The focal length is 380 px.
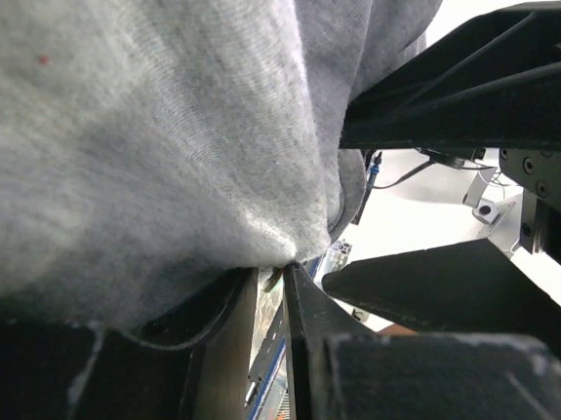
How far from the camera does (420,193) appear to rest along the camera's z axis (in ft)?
3.85

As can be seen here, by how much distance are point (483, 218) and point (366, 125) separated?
0.93 meters

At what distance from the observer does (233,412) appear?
0.09m

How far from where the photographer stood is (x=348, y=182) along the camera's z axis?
0.15 m

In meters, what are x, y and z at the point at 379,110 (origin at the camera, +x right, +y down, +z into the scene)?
(0.032, -0.032, 0.122)

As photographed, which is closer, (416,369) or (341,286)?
(416,369)

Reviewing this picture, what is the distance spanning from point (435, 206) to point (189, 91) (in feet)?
3.95

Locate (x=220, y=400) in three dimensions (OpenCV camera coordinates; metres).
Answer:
(-0.012, 0.038, 0.076)

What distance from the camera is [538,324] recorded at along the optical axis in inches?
4.82

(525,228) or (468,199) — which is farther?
(468,199)

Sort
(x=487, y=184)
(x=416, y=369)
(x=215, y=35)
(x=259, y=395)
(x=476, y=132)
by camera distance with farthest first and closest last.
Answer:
(x=487, y=184)
(x=259, y=395)
(x=476, y=132)
(x=215, y=35)
(x=416, y=369)

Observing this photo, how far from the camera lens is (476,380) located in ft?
0.10

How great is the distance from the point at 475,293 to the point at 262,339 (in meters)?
0.17

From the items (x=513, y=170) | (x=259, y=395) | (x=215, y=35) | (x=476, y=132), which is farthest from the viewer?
(x=259, y=395)

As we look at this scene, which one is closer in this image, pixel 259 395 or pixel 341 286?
pixel 341 286

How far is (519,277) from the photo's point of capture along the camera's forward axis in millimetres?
142

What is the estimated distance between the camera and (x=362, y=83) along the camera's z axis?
133 millimetres

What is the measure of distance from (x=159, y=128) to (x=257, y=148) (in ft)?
0.07

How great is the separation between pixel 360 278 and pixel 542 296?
0.07 m

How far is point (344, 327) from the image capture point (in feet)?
0.25

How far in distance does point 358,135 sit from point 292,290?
0.05 m

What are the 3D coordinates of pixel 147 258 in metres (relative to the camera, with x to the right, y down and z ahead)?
(-0.029, 0.011, 0.084)

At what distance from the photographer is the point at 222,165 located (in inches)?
3.28
